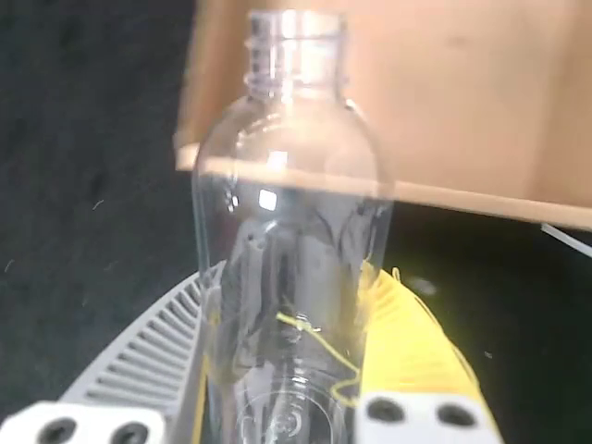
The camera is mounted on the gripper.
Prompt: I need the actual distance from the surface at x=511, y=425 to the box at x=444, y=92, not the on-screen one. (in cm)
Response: ~16.3 centimetres

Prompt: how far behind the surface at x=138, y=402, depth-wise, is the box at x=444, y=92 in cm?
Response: ~11.7 centimetres

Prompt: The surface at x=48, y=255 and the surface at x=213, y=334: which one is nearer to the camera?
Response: the surface at x=213, y=334

